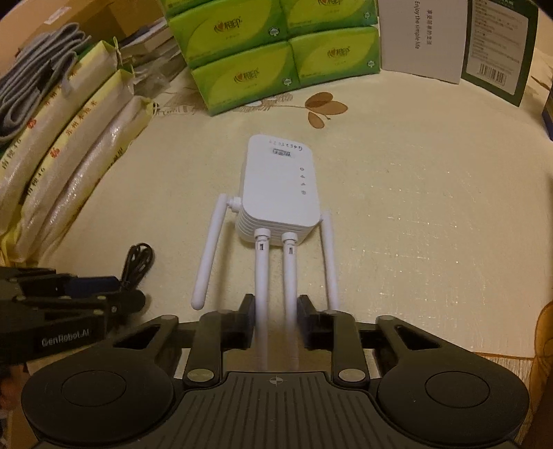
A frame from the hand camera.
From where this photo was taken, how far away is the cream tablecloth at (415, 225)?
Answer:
about 18.9 centimetres
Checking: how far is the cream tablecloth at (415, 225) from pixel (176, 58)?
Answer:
about 57.2 centimetres
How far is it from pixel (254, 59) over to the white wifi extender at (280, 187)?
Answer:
about 21.8 centimetres
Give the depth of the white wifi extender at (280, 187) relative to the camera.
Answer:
about 18.4 centimetres
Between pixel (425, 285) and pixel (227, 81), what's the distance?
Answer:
about 32.6 centimetres
